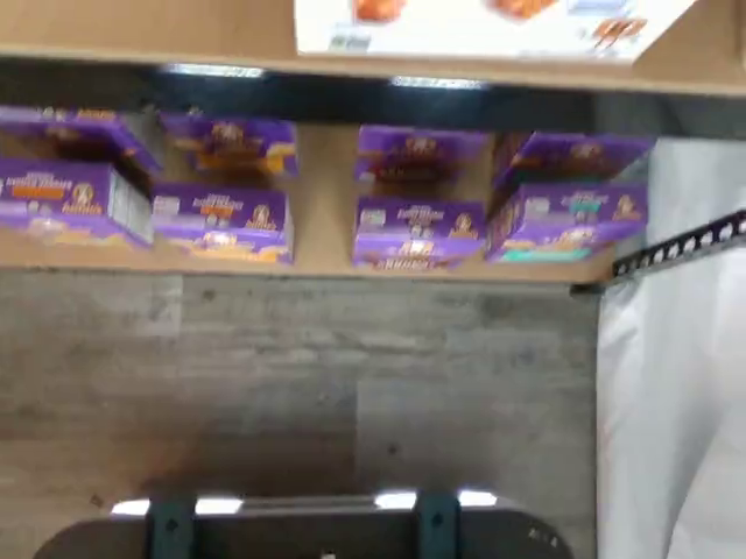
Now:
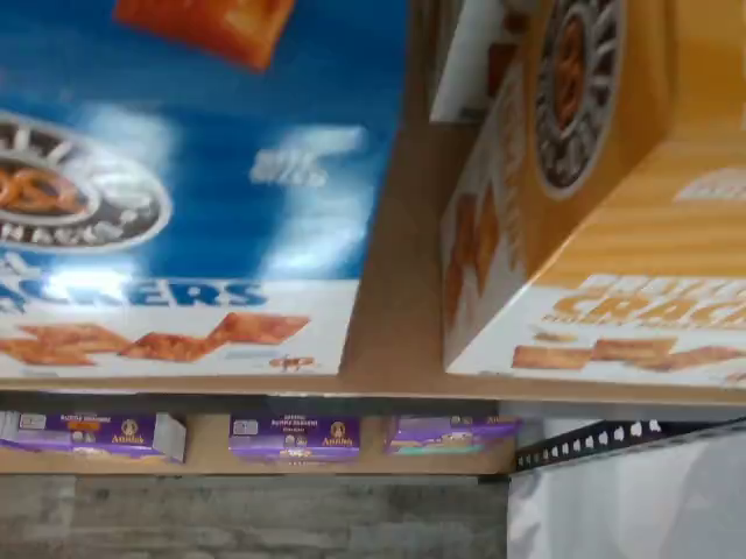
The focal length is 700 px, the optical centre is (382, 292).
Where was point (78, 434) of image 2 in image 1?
[212, 218]
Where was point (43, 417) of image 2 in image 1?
[177, 200]
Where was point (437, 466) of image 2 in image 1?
[536, 273]
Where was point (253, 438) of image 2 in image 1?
[381, 227]
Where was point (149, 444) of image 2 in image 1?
[280, 229]
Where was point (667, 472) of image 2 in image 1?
out of view
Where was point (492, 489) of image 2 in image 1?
[583, 299]
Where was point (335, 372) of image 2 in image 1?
[632, 58]
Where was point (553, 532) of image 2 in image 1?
[648, 336]
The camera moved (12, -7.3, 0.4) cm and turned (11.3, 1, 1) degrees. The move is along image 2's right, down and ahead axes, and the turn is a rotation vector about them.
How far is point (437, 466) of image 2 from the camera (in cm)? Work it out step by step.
Same point in image 1: (536, 273)
Lens distortion: small
With the camera's turn undone = (536, 273) rotated by (-11.3, -1, -1) degrees = (526, 409)
Parallax in x = 526 - 437 = 89 px
Pixels from centre = 526 - 382 = 144 px
Depth = (focal length × move right - pixels from centre × move ahead) / parallax = (700 × 12 - 144 × 0.4) / 89 = (8400 - 57.6) / 89 = 8342.4 / 89 = 93.7 cm
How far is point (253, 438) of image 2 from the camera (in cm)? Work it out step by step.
Same point in image 1: (381, 227)
Lens distortion: small
With the camera's turn undone = (381, 227) rotated by (-11.3, -1, -1) degrees = (369, 366)
Parallax in x = 369 - 253 = 116 px
Pixels from centre = 369 - 382 = -13 px
Depth = (focal length × move right - pixels from centre × move ahead) / parallax = (700 × 12 - (-13) × 0.4) / 116 = (8400 - (-5.2)) / 116 = 8405.2 / 116 = 72.5 cm
